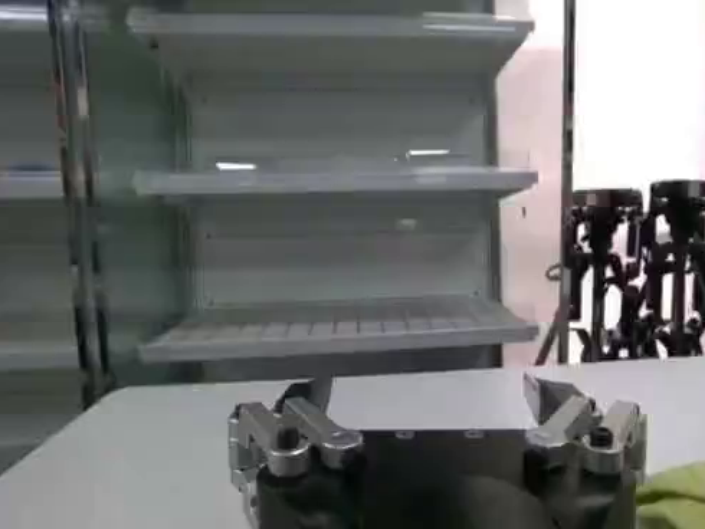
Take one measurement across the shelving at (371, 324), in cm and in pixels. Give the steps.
True size ≈ 87.6 cm
Opposite edges: (162, 335), (517, 317)
Size in the image = sqrt((517 - 162)^2 + (335 - 317)^2) = 355 px
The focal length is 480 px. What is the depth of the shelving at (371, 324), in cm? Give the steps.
Depth = focal length * true size / size in the image = 480 * 87.6 / 355 = 118.4 cm
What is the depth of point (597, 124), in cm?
169.1
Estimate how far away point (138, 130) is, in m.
1.091
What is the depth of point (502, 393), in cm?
57.5
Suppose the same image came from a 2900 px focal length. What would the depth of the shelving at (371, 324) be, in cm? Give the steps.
Depth = focal length * true size / size in the image = 2900 * 87.6 / 355 = 715.6 cm
